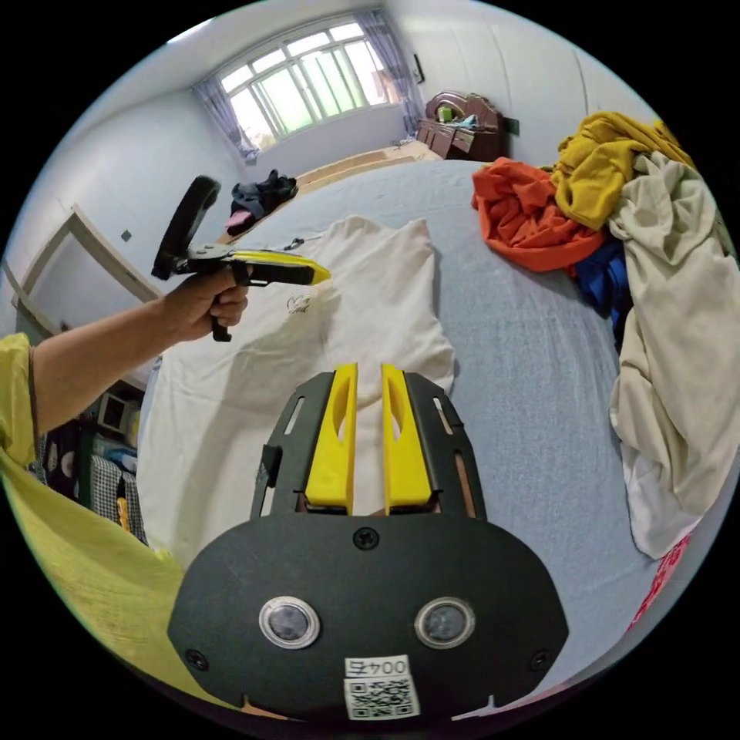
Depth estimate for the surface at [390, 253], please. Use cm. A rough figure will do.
Estimated at 33 centimetres.
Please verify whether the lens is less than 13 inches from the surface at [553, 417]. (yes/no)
Yes.
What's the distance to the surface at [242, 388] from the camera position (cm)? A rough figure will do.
About 31 centimetres.
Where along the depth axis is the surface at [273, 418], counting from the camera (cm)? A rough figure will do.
Looks like 27 centimetres.
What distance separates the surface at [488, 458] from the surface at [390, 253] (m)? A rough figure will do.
~0.33 metres
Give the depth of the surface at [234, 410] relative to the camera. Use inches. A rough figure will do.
About 12 inches.
